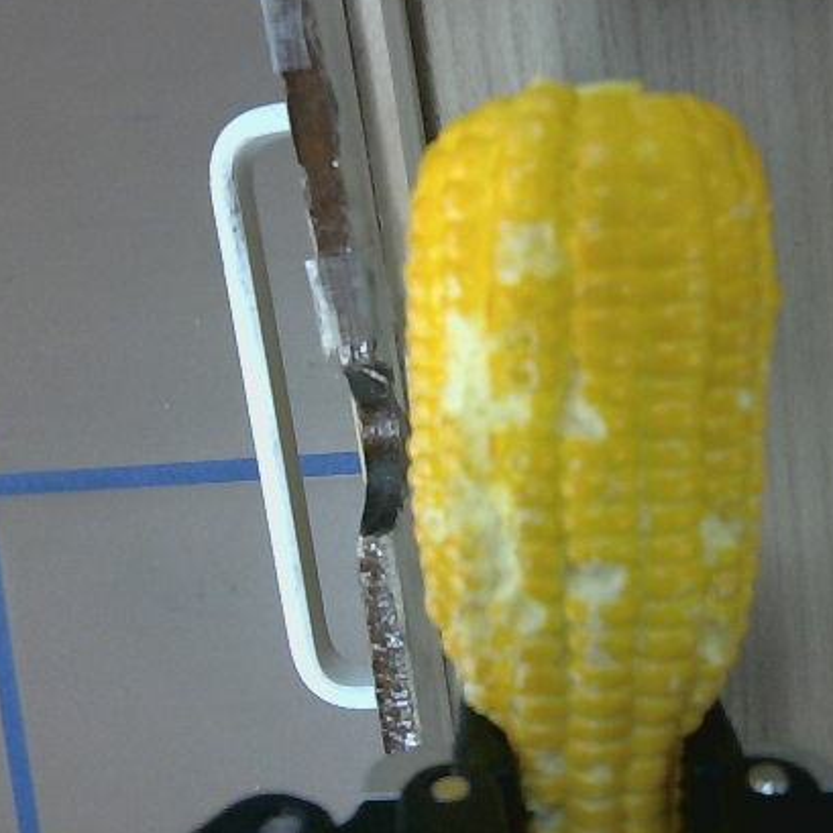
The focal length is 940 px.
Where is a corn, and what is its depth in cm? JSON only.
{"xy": [593, 286], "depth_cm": 10.4}
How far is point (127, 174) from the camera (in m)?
0.383
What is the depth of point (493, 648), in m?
0.116
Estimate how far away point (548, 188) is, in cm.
10.5
